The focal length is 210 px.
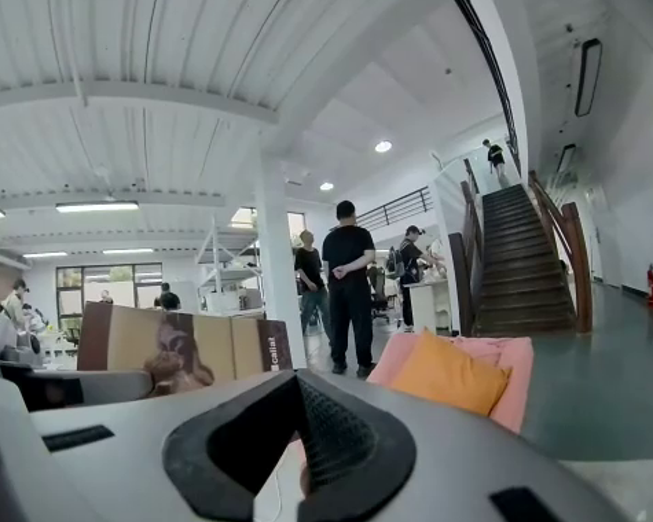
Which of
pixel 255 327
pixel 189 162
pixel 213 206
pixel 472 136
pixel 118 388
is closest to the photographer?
pixel 118 388

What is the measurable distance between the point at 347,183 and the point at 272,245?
20.636 ft

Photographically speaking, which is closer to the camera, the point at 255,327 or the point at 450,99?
the point at 255,327

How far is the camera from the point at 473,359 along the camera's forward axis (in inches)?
24.00

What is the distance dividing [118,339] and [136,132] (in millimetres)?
2443

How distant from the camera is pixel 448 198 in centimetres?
277.8

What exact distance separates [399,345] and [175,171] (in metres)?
2.959

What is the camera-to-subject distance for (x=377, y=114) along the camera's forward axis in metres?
4.771

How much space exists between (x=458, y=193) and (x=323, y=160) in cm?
427.1

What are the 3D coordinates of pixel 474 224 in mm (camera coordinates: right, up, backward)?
(2727, 675, -3462)

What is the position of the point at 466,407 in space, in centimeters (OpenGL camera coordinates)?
(45.3, -44.6, -51.3)

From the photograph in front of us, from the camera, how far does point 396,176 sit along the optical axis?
651.8 cm

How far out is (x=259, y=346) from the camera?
225 mm

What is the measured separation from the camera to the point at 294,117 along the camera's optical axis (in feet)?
5.112

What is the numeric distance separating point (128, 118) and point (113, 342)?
2349mm

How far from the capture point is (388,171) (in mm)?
6691

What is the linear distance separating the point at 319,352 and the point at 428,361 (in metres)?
2.221

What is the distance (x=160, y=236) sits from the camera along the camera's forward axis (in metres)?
3.647

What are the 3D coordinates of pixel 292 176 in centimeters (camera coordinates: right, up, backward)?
(-106.1, 274.0, -640.1)

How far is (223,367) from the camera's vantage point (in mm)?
184

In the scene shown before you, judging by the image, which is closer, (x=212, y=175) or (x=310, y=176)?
(x=212, y=175)

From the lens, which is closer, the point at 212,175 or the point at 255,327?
the point at 255,327

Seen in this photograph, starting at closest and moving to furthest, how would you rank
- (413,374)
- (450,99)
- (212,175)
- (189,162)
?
1. (413,374)
2. (189,162)
3. (212,175)
4. (450,99)
